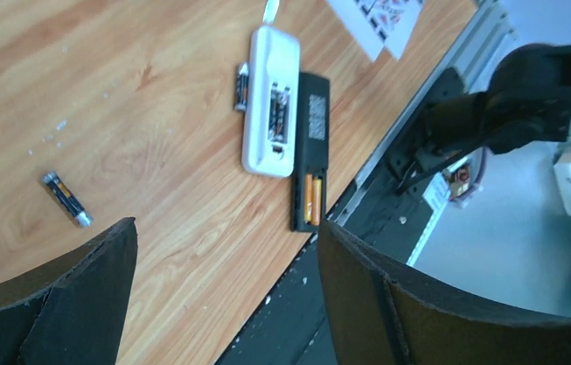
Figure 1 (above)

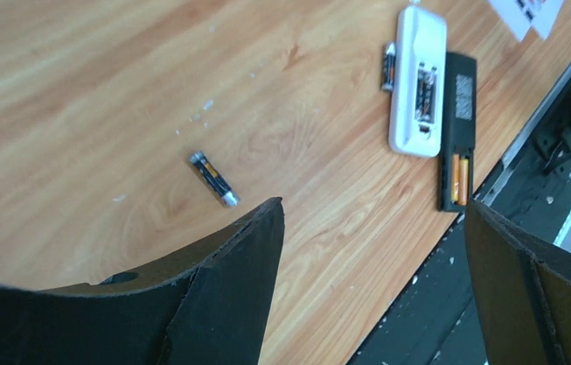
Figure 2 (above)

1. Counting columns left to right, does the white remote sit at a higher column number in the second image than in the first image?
Yes
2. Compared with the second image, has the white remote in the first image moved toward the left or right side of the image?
Left
